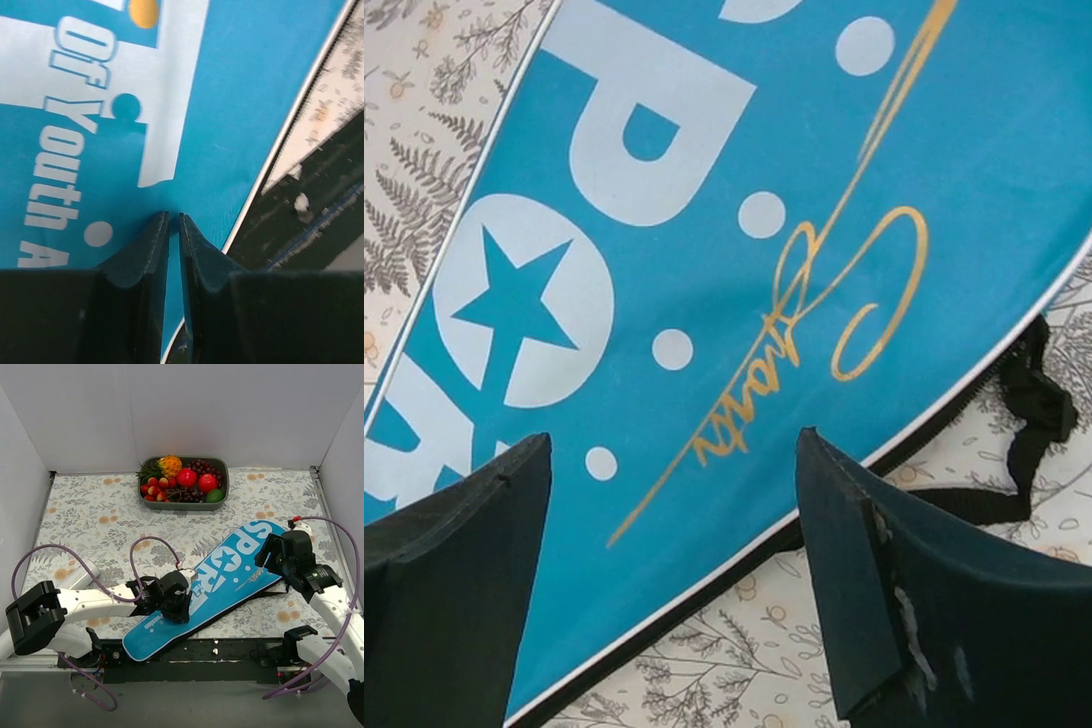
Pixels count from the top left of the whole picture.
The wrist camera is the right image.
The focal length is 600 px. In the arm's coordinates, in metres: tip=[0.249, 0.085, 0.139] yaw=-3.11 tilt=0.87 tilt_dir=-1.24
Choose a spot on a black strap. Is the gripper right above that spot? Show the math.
Black strap: pixel (1027, 402)
Where the gripper would land: (760, 403)
Error right in the image ≈ 0.103 m
Error up in the image ≈ 0.003 m
Image right, in the arm's axes = (cos(yaw), sin(yaw)) = (cos(-3.11), sin(-3.11)) = (-1.000, -0.032)
Image up, in the arm's axes = (-sin(yaw), cos(yaw)) = (0.032, -1.000)
Move = error right × image right + error up × image up = 0.103 × (-1.000, -0.032) + 0.003 × (0.032, -1.000) = (-0.103, -0.006) m
Goal = tip + move = (0.249, 0.085) + (-0.103, -0.006) = (0.146, 0.079) m
Distance to move = √((-0.103)² + (-0.006)²) = 0.103 m
Lined up (within 0.02 m)? 0.103 ≥ 0.02, so no
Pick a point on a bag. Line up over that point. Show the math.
Bag: pixel (799, 150)
Where the gripper would land: (760, 403)
Error right in the image ≈ 0.016 m
Error up in the image ≈ 0.102 m
Image right, in the arm's axes = (cos(yaw), sin(yaw)) = (cos(-3.11), sin(-3.11)) = (-1.000, -0.032)
Image up, in the arm's axes = (-sin(yaw), cos(yaw)) = (0.032, -1.000)
Move = error right × image right + error up × image up = 0.016 × (-1.000, -0.032) + 0.102 × (0.032, -1.000) = (-0.013, -0.103) m
Goal = tip + move = (0.249, 0.085) + (-0.013, -0.103) = (0.236, -0.018) m
Distance to move = √((-0.013)² + (-0.103)²) = 0.104 m
Lined up already (within 0.02 m)? 0.104 ≥ 0.02, so no
